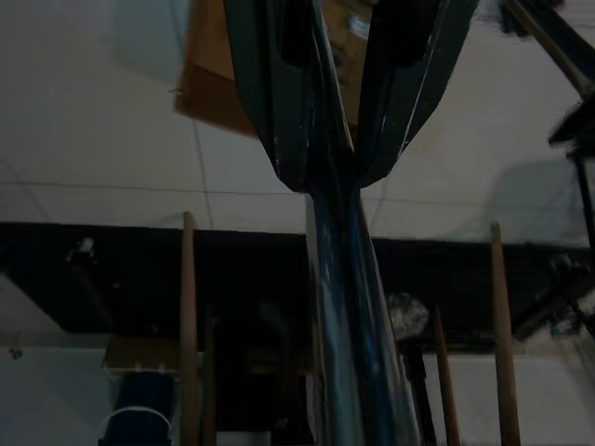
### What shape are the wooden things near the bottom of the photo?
They are long, thin, straight rods.

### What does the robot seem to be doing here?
Gripping a shiny metal tube

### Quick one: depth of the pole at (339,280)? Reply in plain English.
8.1 centimeters.

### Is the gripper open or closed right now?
It looks closed around the object between its fingers.

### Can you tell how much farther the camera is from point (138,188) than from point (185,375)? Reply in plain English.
My estimate is 14.1 centimeters.

